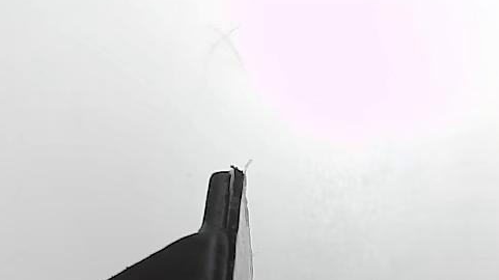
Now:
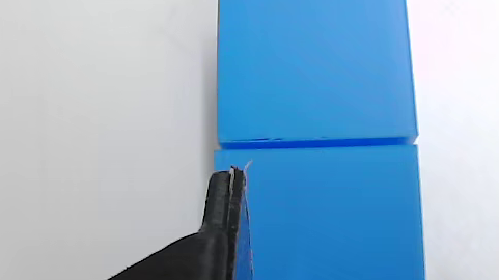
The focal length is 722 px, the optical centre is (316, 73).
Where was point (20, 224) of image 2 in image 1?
out of view
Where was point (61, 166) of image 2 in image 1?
out of view
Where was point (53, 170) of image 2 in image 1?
out of view
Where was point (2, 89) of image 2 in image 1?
out of view
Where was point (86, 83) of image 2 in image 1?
out of view
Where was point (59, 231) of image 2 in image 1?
out of view
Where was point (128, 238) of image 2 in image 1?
out of view
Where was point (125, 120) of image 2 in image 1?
out of view
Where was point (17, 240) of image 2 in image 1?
out of view
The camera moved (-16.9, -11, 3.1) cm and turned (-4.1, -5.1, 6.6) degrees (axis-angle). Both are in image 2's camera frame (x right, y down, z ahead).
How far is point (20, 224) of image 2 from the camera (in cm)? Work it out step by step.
In image 1: out of view, so can't triangulate
Estimated depth: about 21.7 cm
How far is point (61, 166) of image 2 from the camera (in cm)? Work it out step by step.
In image 1: out of view, so can't triangulate
Estimated depth: about 22.4 cm
